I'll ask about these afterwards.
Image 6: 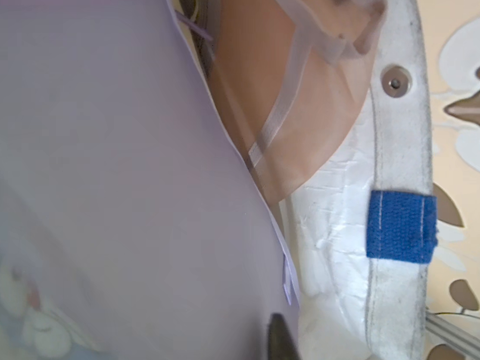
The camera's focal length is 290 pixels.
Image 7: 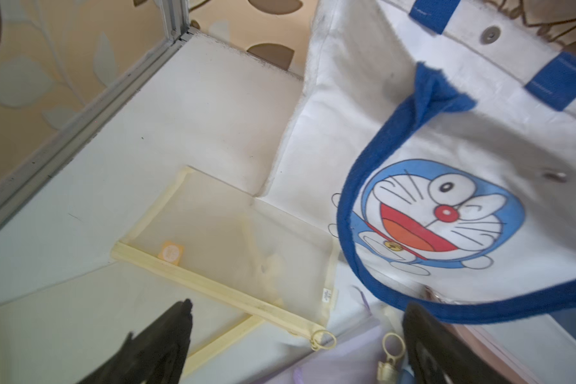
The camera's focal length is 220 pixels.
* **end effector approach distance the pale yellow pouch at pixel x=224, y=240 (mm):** 150
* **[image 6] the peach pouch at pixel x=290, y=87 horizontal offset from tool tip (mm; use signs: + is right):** 19
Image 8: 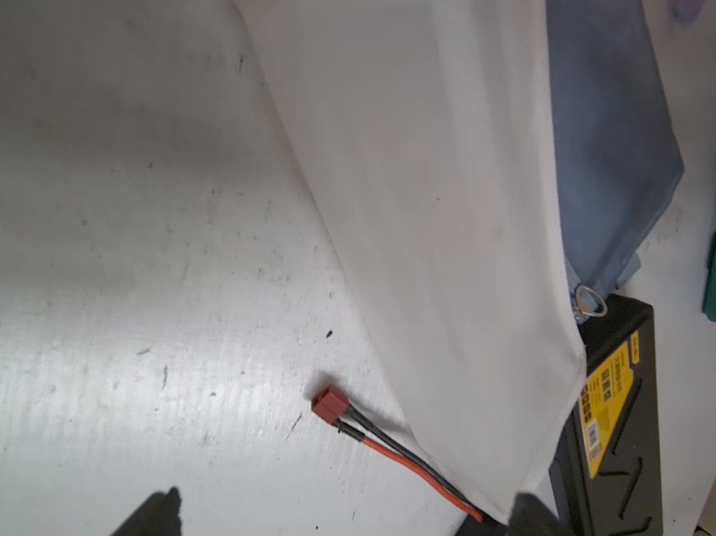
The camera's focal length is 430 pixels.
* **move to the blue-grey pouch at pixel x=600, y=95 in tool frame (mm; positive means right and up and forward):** [138, 66, 182]
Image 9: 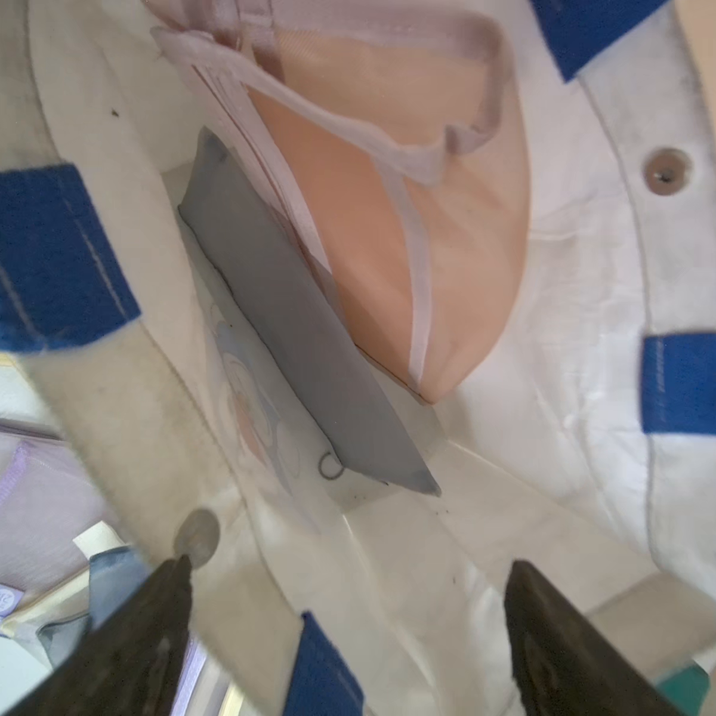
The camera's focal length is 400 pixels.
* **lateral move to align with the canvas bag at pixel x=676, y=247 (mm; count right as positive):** 126
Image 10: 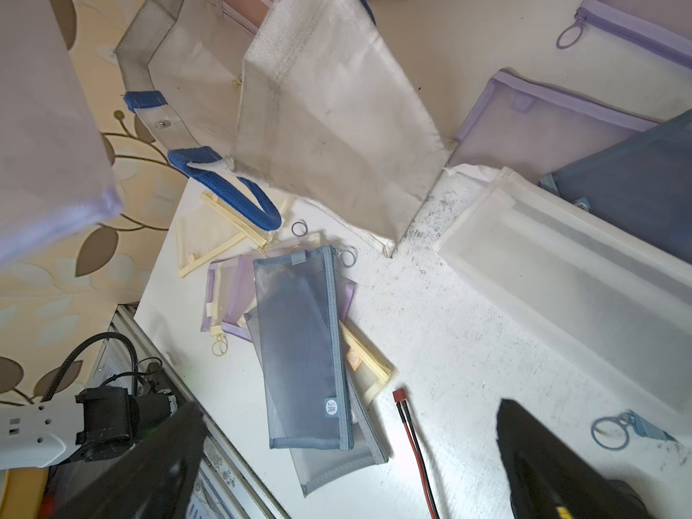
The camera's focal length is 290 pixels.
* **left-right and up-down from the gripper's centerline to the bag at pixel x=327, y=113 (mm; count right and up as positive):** [-15, 79]
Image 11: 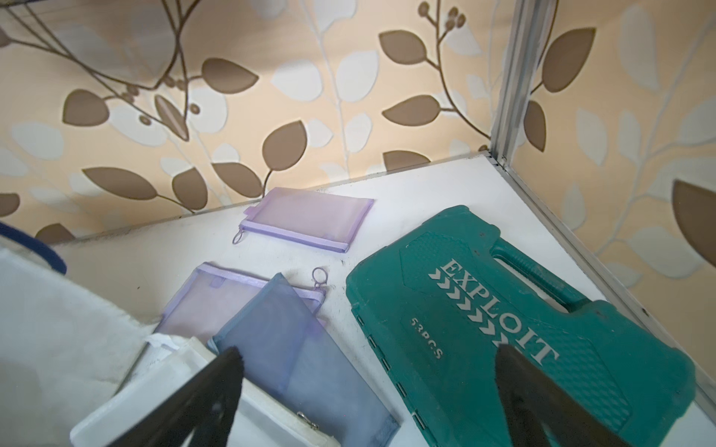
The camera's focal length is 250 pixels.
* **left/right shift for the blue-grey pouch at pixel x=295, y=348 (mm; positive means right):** -79
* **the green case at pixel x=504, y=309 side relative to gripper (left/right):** right
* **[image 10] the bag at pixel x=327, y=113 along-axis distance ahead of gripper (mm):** 184
